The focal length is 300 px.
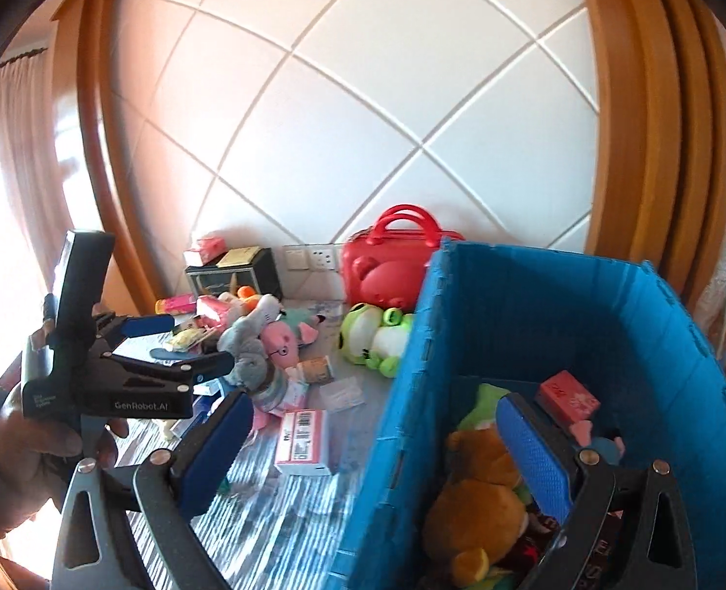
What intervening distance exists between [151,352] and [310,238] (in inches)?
21.01

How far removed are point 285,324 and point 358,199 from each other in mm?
368

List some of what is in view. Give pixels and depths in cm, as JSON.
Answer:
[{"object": "brown plush bear", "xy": [475, 509], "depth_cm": 21.2}, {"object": "pink tissue pack", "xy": [564, 398], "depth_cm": 45.1}, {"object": "blue plastic crate", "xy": [397, 417], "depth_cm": 21.4}]

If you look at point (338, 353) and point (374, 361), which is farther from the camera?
point (338, 353)

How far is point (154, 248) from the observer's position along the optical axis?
1.01 meters

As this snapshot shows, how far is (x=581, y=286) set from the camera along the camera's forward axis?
43.5cm

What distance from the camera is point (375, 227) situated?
26.03 inches

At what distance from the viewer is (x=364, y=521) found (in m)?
0.14

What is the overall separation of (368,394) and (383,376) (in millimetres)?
58

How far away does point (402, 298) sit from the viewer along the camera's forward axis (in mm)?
676

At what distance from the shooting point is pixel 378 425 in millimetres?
539

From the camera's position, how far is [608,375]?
43.0 centimetres

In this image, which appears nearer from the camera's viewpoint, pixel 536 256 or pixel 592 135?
pixel 536 256

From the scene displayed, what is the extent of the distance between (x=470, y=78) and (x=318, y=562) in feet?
3.23

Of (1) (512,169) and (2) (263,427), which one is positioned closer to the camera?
(2) (263,427)

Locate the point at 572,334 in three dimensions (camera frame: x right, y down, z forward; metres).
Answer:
(0.408, 0.072, 0.480)

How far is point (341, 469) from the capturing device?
0.47m

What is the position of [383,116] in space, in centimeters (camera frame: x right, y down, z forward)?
(4.5, -42.9, 63.2)
